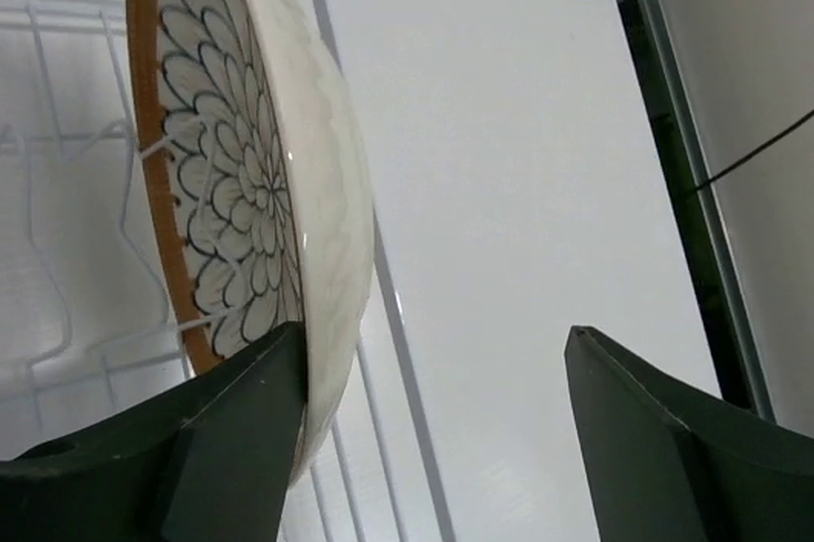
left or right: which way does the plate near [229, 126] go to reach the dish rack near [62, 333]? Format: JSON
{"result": "left"}
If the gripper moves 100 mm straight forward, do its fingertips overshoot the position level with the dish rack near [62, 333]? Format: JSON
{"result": true}
